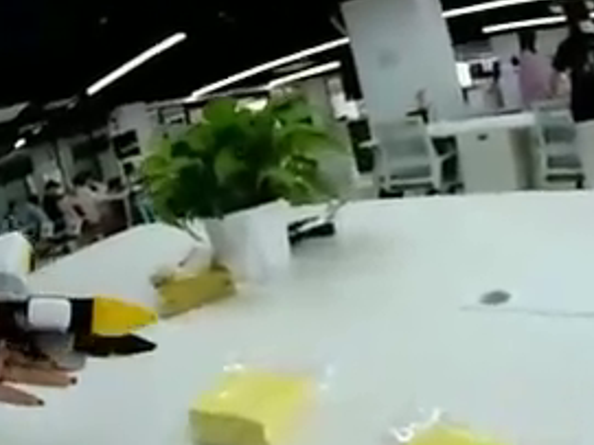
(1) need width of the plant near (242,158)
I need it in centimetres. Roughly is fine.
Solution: I'd say 19 cm.
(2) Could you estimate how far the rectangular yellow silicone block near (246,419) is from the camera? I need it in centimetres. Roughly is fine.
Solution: That's 36 cm.
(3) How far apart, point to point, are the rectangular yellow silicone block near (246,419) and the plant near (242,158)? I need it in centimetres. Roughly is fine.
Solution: Just about 50 cm.
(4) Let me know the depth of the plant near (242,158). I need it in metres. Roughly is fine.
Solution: That's 0.75 m.
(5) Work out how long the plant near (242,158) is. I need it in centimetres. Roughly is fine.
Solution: Approximately 35 cm.
